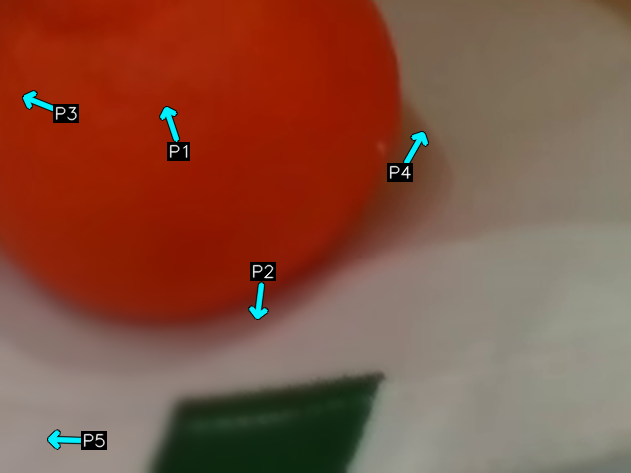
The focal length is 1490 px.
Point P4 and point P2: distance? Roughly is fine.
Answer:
5 centimeters
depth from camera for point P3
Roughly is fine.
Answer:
26 centimeters
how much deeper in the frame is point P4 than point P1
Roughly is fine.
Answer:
5 centimeters
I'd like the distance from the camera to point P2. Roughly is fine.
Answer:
29 centimeters
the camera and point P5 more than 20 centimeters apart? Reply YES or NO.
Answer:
YES
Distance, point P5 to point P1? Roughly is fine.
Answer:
6 centimeters
